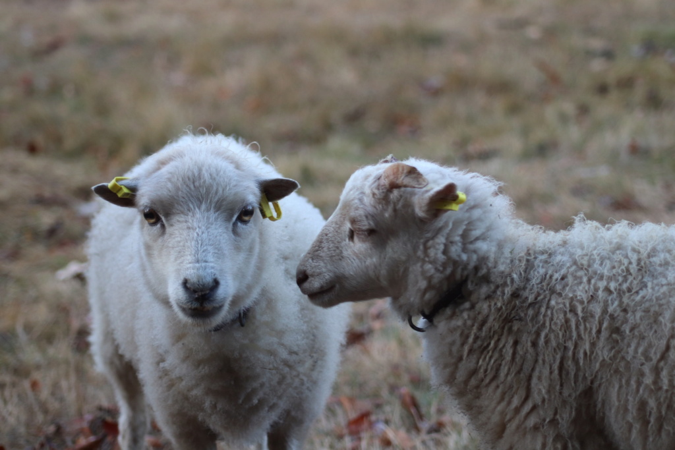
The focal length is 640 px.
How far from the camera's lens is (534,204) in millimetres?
6180

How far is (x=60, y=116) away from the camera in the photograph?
8.68 metres

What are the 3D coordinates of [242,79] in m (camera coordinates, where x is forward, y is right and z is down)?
(10.10, -1.51, -2.30)

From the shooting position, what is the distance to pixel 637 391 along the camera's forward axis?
2137 mm

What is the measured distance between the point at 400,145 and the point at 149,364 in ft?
19.6

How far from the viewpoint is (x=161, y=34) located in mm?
11680

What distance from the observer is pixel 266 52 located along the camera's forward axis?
10.8m

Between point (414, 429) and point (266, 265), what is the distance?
1.45 meters

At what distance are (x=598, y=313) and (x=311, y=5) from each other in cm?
1229

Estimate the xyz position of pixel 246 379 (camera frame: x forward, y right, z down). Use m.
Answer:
(2.73, -0.39, 0.66)

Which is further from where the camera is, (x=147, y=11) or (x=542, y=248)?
(x=147, y=11)

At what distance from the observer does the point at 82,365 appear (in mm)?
4445

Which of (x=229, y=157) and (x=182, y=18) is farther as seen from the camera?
(x=182, y=18)

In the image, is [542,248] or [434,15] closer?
[542,248]

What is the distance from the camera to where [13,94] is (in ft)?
29.9

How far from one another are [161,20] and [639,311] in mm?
11786

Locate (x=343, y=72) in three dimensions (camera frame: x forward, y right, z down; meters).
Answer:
(9.99, 0.09, -2.39)

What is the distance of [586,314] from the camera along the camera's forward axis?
226cm

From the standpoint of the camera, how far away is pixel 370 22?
11.5 meters

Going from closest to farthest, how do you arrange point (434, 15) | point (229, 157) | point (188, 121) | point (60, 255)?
point (229, 157)
point (60, 255)
point (188, 121)
point (434, 15)

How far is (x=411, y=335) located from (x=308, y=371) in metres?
1.73

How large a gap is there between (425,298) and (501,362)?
0.36m

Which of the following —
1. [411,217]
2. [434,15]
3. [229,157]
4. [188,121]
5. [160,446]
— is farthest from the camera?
[434,15]
